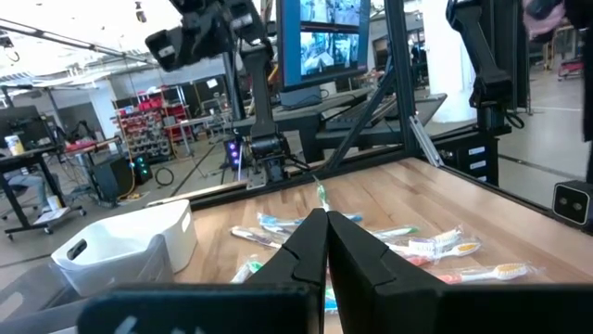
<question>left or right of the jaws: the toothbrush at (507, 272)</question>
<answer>Right.</answer>
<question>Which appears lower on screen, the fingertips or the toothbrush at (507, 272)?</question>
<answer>The toothbrush at (507, 272).</answer>
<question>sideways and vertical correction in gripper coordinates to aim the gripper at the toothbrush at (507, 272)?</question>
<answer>Right: 21.0 cm; down: 15.4 cm.</answer>
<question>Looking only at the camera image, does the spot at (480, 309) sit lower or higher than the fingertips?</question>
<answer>Lower.</answer>
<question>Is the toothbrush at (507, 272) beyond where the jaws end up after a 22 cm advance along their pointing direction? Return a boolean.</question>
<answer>False</answer>
